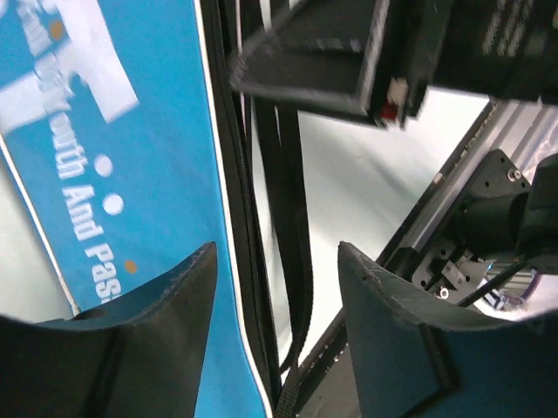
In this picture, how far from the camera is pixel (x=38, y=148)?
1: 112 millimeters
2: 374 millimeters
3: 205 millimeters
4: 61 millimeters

3

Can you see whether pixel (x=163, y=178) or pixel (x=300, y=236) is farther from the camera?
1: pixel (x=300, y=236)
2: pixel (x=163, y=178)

1

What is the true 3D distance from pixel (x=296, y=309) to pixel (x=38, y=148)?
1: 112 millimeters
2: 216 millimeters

2

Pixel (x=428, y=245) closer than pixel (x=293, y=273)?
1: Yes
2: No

2

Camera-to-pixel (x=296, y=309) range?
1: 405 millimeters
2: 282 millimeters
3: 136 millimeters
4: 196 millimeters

2

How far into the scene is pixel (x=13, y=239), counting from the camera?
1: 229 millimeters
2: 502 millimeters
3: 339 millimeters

1

